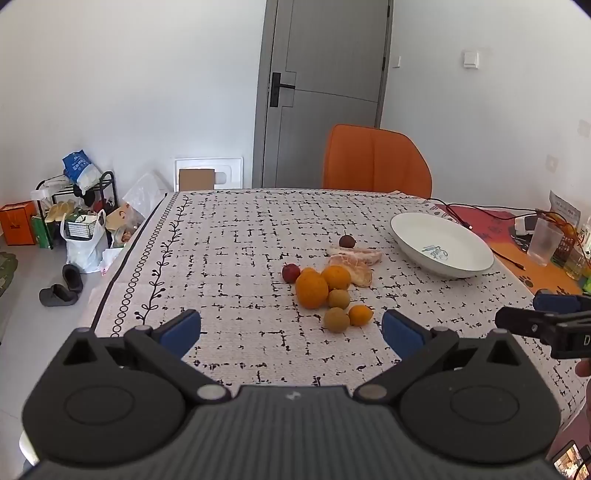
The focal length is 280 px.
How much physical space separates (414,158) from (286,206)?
69.3cm

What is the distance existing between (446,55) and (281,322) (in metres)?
1.556

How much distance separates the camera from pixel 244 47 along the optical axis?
1387 mm

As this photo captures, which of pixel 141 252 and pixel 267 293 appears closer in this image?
pixel 267 293

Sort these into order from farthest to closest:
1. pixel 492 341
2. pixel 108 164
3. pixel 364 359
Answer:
1. pixel 108 164
2. pixel 364 359
3. pixel 492 341

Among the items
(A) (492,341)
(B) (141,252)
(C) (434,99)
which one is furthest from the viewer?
(C) (434,99)

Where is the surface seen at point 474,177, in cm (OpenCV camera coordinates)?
(83.3, -31.5, 103.3)

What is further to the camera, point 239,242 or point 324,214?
point 324,214

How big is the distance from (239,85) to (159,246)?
1.525 metres

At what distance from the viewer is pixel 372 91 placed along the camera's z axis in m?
1.680

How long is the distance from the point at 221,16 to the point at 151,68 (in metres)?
0.557

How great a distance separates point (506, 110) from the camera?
76.8cm

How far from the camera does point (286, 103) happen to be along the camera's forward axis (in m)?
1.635

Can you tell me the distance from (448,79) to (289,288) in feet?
4.669

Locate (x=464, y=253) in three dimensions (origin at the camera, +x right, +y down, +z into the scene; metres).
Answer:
(0.328, 0.014, 0.454)

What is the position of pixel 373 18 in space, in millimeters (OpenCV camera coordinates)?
(568, -1615, 1384)

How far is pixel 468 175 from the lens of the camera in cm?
106.8

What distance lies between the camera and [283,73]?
152.4cm

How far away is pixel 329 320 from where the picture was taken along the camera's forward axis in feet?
0.935

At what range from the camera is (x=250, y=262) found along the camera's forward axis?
1.262 ft

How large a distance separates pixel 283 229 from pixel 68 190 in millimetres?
1867

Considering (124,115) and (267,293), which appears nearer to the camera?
(267,293)

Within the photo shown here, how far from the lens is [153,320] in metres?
0.273
